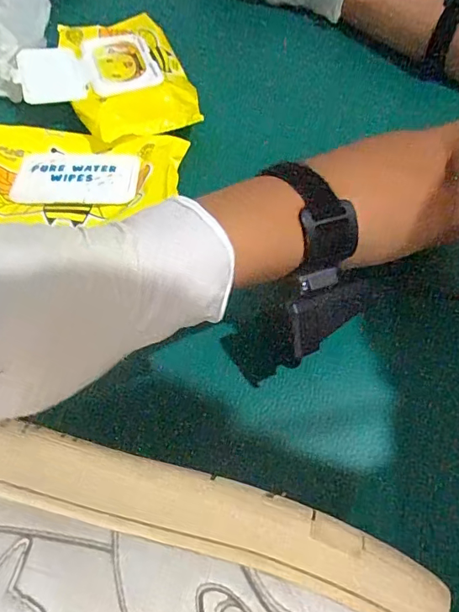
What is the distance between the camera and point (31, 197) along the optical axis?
36.4 centimetres

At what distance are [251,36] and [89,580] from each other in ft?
2.233

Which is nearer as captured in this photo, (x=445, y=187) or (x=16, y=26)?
(x=445, y=187)

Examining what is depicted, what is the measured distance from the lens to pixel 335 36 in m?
0.575

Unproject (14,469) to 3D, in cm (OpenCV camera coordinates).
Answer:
(-9.1, 6.9, 20.0)

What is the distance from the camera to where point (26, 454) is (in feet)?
0.666

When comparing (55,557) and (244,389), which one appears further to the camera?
(244,389)

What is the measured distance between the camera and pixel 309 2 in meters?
0.557

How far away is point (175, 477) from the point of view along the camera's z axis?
0.190m

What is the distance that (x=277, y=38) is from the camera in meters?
0.637

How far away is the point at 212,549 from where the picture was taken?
0.573 ft

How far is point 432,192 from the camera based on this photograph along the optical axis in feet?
1.031

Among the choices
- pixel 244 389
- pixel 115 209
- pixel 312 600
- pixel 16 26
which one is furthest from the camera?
pixel 16 26

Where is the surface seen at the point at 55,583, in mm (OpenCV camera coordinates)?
(-65, 104, 177)

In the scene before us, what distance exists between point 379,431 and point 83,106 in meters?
0.347

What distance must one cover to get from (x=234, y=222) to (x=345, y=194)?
4.46 inches

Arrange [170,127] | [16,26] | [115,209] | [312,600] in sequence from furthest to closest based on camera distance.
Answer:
[16,26], [170,127], [115,209], [312,600]

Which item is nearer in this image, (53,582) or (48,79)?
(53,582)

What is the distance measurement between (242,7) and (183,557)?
0.658 meters

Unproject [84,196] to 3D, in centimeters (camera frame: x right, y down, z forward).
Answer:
(-11.2, -8.5, 36.6)

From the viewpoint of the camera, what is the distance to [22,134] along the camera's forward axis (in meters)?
0.402

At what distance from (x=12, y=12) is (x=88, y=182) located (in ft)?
0.880

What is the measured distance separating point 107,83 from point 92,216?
150mm
